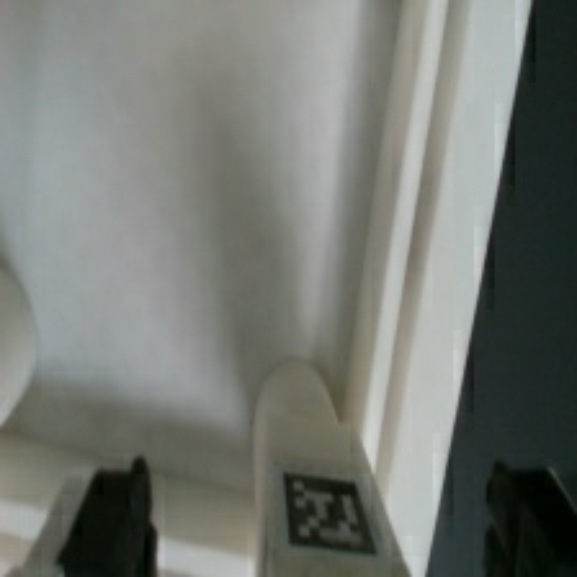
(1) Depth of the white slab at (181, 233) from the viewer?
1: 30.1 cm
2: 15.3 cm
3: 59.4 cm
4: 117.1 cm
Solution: 2
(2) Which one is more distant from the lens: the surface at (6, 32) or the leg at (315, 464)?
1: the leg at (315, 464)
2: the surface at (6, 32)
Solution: 2
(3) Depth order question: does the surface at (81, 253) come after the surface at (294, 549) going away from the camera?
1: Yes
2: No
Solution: 1
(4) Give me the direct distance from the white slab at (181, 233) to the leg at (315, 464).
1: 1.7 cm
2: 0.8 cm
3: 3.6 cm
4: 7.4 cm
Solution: 4
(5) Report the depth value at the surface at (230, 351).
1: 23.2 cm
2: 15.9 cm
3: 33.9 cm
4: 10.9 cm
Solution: 2
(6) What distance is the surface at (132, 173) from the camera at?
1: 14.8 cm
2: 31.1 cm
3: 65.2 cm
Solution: 1
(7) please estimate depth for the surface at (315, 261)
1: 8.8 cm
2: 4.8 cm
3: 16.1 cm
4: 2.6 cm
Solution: 3
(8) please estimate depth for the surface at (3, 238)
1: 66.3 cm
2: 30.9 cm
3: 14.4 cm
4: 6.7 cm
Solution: 3
